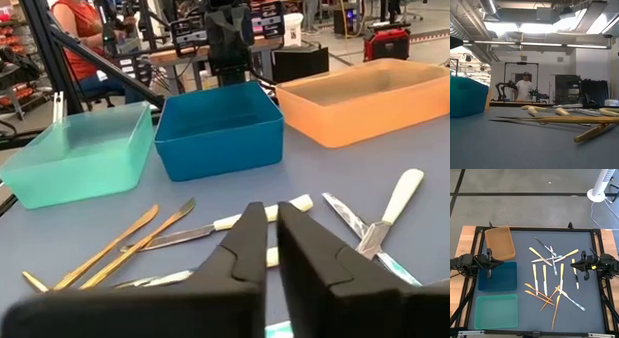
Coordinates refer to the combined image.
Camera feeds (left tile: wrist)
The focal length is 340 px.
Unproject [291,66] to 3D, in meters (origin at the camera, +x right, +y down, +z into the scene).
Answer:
(0.599, -0.916, 2.990)

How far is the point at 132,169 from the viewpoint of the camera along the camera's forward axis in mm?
488

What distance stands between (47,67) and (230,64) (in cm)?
37.6

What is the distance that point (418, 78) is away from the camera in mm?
605

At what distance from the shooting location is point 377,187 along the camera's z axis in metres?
0.383

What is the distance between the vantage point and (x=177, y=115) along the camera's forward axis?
689 mm

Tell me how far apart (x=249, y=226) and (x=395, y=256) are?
0.831ft

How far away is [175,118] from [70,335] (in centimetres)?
65.5

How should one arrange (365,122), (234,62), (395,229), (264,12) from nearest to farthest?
(395,229), (365,122), (264,12), (234,62)

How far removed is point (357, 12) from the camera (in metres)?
5.105

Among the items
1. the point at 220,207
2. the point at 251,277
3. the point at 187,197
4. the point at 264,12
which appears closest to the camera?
the point at 251,277

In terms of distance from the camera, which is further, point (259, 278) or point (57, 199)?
point (57, 199)

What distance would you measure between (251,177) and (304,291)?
1.272 ft

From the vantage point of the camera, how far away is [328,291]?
0.059m

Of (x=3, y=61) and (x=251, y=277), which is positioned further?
(x=3, y=61)

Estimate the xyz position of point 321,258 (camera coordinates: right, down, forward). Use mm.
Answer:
(20, 18, 69)

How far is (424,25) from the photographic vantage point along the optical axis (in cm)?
497.6

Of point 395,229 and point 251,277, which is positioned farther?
point 395,229

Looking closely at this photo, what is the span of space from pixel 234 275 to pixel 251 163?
1.379 feet

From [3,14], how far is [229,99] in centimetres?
434.4

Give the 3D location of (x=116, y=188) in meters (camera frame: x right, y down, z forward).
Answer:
(-0.154, 0.028, 0.487)

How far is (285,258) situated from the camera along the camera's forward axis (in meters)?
0.088

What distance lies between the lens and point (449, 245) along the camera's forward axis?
286mm
